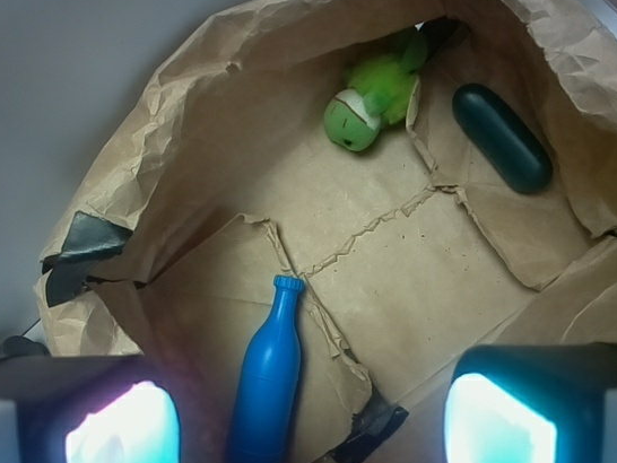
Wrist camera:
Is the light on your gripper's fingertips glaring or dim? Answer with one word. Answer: Glaring
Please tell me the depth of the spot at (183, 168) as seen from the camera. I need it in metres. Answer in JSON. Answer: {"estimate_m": 0.214}
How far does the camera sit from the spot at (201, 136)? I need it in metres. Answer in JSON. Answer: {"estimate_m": 0.209}
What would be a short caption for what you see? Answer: Toys inside a paper bag
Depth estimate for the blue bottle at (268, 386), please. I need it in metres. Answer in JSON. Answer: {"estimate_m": 0.200}
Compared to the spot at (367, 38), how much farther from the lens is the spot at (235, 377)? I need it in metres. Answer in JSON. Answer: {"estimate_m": 0.037}
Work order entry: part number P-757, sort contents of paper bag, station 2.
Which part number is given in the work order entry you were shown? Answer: The part number is P-757.
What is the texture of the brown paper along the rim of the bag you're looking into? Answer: Crumpled and creased
